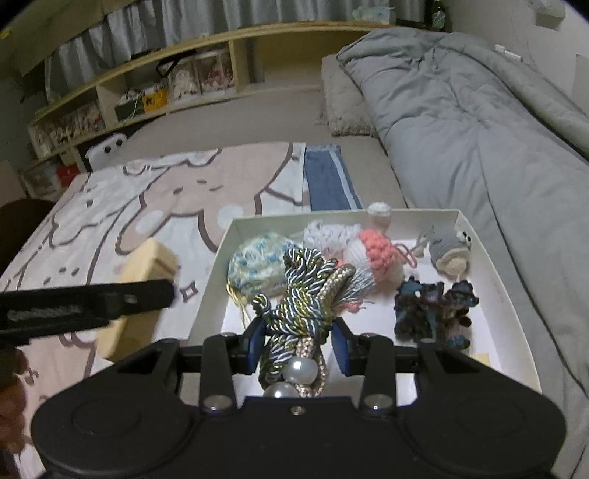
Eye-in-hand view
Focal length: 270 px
How far apart are the blue-speckled crochet pouch at 257,265 and the grey duvet at 460,121 in real space, point to point (cm)? Leave out the unit.

46.9

Estimate the camera's range to the blue-speckled crochet pouch at 257,265. (in cm) Leave out the unit.

31.7

Estimate the camera's range to the grey duvet at 460,121. (in cm) Leave out the unit.

42.7

Tell me how far it is between the cartoon-print blanket at 129,206 and point 257,47. (in cm) Leave out the unit.

104.6

How far from the camera would you say the cartoon-print blanket at 129,206 is (cm)? Leave out the unit.

49.1

the depth at point 257,47 (cm)? Leave out the unit.

102.1

how far is it point 435,238 to point 491,345
(in cm) Leave out the unit.

14.7

What's the camera depth reading for point 491,345 (cm)? Leave out the unit.

23.4

